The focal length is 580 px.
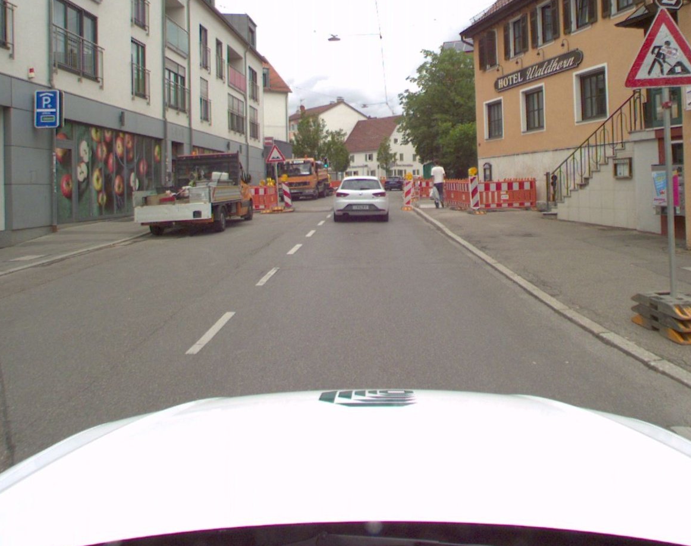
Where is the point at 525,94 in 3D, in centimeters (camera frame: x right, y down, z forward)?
(652, -632, 1995)

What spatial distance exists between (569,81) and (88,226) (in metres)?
15.8

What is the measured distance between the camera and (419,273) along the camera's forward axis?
347 inches

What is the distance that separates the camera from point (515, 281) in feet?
26.6

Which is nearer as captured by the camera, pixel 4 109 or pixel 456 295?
pixel 456 295

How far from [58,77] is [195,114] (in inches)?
476

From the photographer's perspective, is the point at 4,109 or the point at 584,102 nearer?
the point at 4,109

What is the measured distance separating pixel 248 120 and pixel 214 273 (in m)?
32.3

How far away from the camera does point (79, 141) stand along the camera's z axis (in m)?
17.9

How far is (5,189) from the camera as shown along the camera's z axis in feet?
48.0

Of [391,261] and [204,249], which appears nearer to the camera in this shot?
[391,261]

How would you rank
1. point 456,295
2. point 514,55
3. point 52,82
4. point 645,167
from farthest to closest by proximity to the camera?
point 514,55, point 52,82, point 645,167, point 456,295

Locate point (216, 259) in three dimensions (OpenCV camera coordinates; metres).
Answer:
(-2.35, -0.29, 10.74)

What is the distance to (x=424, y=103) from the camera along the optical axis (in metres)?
34.5

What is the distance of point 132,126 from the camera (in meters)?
21.2

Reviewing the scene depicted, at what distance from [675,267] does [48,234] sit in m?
15.4

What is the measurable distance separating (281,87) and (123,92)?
3909 cm

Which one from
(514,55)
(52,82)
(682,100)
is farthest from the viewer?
(514,55)

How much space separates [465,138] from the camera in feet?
97.7

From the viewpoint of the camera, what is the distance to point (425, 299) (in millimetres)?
7047

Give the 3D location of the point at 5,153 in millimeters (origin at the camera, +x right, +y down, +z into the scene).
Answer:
(-8631, -3003, 14525)

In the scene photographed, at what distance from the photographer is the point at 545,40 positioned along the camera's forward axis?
18.5 metres

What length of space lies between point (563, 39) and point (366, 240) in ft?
33.5
